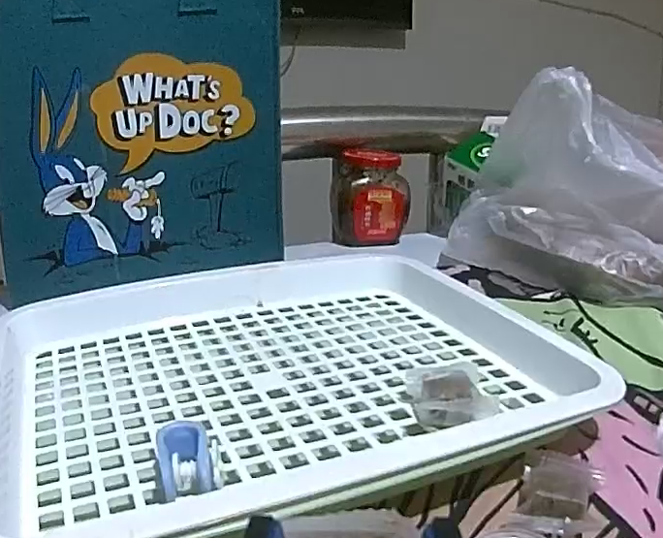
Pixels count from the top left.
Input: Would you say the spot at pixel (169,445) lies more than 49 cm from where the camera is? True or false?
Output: False.
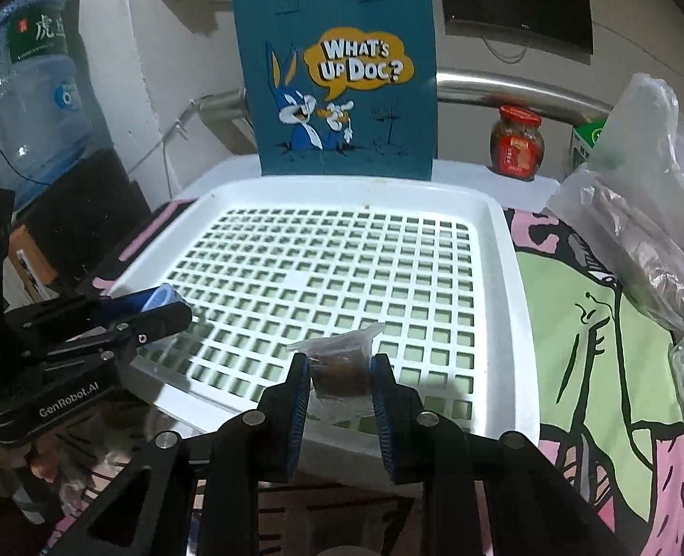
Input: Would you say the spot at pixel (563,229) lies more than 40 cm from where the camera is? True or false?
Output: False.
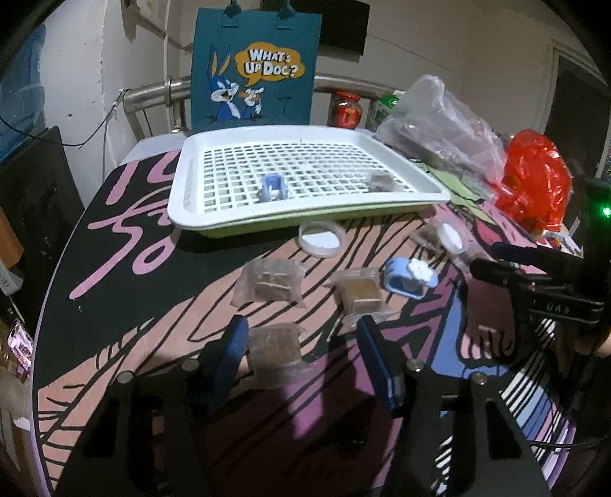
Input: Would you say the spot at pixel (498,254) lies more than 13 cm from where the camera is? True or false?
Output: True.
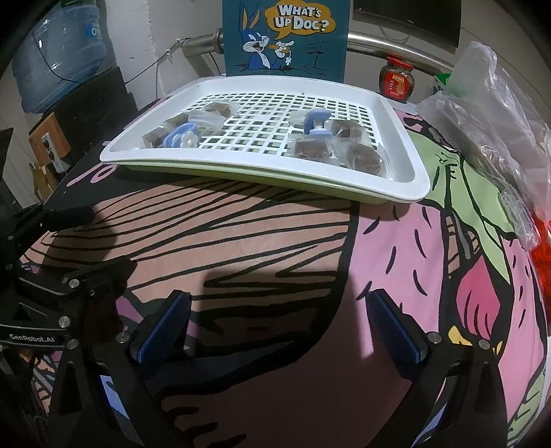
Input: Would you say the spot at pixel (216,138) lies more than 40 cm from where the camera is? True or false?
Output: False.
